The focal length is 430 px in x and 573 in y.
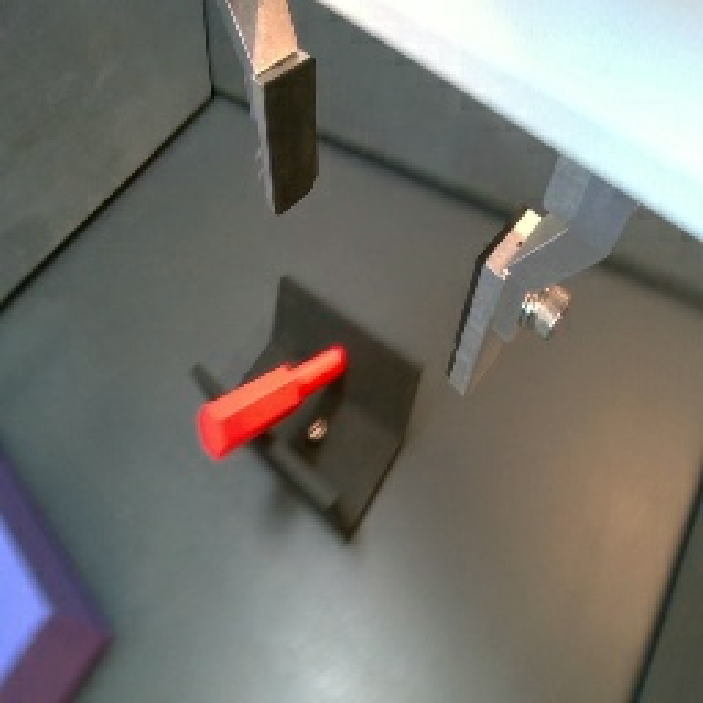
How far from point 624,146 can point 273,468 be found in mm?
252

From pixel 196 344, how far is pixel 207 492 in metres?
0.10

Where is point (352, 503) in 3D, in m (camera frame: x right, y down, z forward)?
(0.006, 0.068, 0.261)

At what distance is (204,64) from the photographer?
521mm

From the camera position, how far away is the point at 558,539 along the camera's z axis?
0.778 ft

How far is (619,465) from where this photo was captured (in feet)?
0.81

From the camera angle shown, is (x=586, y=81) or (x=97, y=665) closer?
(x=586, y=81)

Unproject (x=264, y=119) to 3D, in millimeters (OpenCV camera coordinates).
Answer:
(-26, -59, 144)

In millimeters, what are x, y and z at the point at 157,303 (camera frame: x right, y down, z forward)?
(-166, -34, 384)

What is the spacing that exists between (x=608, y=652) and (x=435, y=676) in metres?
0.09

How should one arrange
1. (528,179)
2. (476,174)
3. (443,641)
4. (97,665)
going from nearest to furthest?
(443,641) < (97,665) < (528,179) < (476,174)

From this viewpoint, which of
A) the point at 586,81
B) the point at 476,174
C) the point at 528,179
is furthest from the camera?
the point at 476,174

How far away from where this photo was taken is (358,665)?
0.748ft

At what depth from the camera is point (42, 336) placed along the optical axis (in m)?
0.40

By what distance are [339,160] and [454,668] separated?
34.3 centimetres

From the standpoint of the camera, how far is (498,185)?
0.35 m

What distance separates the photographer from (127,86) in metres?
0.48

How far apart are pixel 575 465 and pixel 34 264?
0.50 meters

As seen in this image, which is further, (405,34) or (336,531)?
(336,531)

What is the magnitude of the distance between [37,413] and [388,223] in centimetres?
31.9

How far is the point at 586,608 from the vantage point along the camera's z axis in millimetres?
220

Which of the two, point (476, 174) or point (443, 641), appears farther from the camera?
point (476, 174)

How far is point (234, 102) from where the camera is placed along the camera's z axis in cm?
51.6
